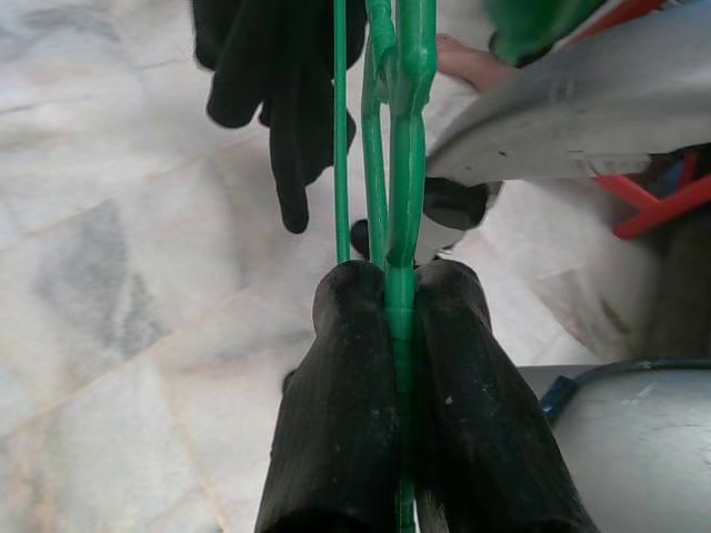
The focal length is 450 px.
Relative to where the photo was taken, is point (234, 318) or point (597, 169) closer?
point (597, 169)

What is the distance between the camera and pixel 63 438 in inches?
25.80

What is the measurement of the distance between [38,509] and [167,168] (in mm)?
554

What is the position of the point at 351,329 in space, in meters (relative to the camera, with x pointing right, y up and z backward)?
(-0.001, -0.009, -0.070)

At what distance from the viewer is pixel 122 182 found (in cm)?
76.0

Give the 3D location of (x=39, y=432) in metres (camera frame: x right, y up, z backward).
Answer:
(-0.467, -0.239, -0.649)

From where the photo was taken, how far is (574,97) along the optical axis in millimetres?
291

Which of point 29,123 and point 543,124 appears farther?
point 29,123

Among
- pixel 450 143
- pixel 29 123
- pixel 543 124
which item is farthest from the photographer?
pixel 29 123

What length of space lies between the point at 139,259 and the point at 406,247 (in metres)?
0.746

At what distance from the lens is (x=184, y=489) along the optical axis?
0.681 m

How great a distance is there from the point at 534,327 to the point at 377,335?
2.952 ft

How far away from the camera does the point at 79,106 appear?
31.32 inches

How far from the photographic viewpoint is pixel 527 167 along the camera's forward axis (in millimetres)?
362

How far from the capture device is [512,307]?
889 mm

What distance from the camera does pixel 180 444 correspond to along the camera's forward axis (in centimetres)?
69.1

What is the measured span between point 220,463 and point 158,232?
389 mm

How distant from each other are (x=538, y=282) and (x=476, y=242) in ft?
0.540

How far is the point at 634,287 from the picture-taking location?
1.001m

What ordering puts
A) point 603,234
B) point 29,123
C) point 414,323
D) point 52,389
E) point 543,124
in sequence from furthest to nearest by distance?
point 603,234, point 29,123, point 52,389, point 543,124, point 414,323

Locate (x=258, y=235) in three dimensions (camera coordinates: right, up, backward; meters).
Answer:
(-0.175, 0.059, -0.787)

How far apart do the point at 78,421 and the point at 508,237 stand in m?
0.828
